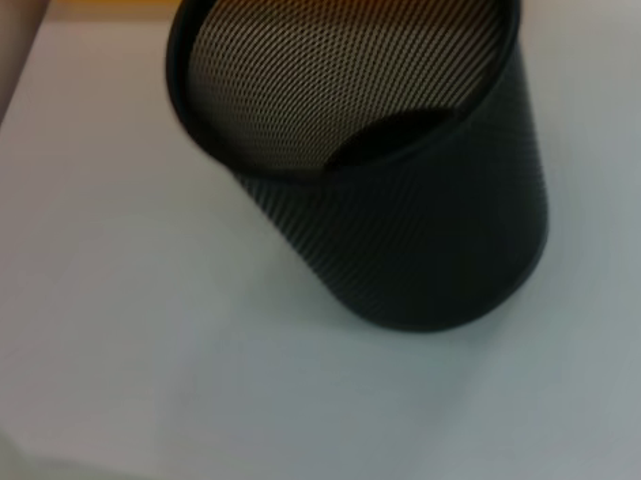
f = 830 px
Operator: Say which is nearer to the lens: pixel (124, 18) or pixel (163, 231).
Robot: Pixel (163, 231)
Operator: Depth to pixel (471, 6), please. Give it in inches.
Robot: 8.3 in
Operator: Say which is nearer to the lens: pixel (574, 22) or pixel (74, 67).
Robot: Pixel (574, 22)
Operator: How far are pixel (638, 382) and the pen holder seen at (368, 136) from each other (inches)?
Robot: 4.6 in
